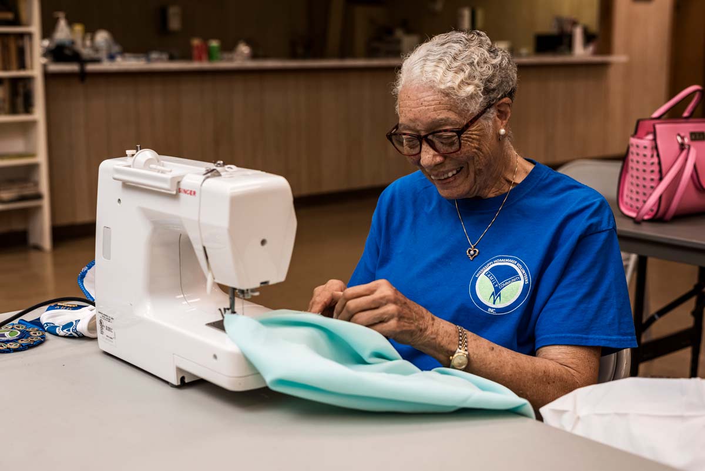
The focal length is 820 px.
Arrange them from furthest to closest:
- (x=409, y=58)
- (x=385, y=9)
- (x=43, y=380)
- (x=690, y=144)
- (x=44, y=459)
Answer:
(x=385, y=9), (x=690, y=144), (x=409, y=58), (x=43, y=380), (x=44, y=459)

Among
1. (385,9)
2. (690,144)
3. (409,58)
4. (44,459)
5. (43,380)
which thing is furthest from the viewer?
(385,9)

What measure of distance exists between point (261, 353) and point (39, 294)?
3.29 m

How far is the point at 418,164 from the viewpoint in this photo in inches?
58.8

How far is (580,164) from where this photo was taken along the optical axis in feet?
10.8

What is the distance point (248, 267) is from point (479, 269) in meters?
0.48

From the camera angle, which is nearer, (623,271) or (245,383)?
(245,383)

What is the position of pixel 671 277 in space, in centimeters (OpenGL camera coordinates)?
(186, -25, -479)

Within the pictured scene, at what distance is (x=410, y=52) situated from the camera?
151 cm

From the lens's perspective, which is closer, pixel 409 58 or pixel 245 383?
pixel 245 383

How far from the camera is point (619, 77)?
336 inches

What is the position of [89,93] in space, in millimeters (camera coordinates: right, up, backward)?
(-1659, 891, -5168)

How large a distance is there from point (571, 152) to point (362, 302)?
24.2ft

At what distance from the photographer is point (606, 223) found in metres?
1.42

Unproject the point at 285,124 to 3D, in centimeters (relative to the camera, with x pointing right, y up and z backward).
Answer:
(-51, 85, -626)

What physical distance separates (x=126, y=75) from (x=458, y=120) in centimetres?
430

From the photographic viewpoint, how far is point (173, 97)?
5598mm

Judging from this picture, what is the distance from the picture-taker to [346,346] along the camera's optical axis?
3.85 ft

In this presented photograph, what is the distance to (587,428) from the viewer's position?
1.03m

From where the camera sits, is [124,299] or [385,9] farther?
[385,9]

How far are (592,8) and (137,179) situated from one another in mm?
9129

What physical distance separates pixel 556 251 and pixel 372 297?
1.24 ft

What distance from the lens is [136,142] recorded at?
18.1 feet
